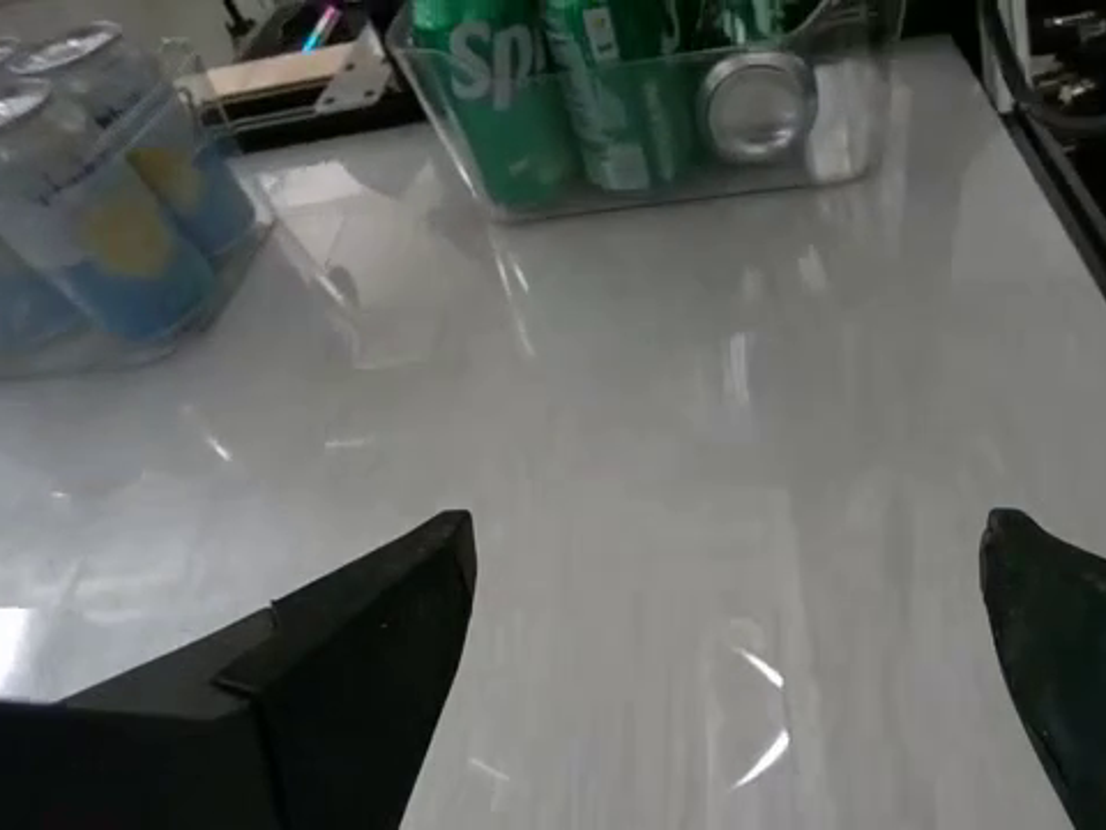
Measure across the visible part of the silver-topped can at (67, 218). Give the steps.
Real size ≈ 6.9 cm
Edge pixels: (23, 259), (126, 166)
Size in the image = sqrt((126 - 23)^2 + (259 - 166)^2) = 139 px
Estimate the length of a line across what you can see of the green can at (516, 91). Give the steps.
Real size ≈ 5.6 cm
Edge pixels: (450, 110), (557, 80)
Size in the image = sqrt((557 - 450)^2 + (110 - 80)^2) = 111 px
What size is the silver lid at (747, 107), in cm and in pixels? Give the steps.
Real size ≈ 5.7 cm
Edge pixels: (701, 107), (816, 107)
Size in the image = 816 - 701 = 115 px
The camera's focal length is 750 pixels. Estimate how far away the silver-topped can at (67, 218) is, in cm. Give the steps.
Distance = focal length * real size / size in the image = 750 * 6.9 / 139 = 37.2 cm
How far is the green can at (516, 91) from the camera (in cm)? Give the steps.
Distance = focal length * real size / size in the image = 750 * 5.6 / 111 = 37.8 cm
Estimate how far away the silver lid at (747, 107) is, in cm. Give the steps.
Distance = focal length * real size / size in the image = 750 * 5.7 / 115 = 37.2 cm
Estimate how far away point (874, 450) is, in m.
0.288
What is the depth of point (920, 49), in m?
0.481
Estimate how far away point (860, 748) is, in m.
0.221
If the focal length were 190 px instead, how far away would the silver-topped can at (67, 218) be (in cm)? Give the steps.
Distance = focal length * real size / size in the image = 190 * 6.9 / 139 = 9.4 cm
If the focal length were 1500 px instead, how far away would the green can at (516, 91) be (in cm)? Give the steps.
Distance = focal length * real size / size in the image = 1500 * 5.6 / 111 = 75.7 cm
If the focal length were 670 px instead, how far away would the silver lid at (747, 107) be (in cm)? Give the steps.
Distance = focal length * real size / size in the image = 670 * 5.7 / 115 = 33.2 cm
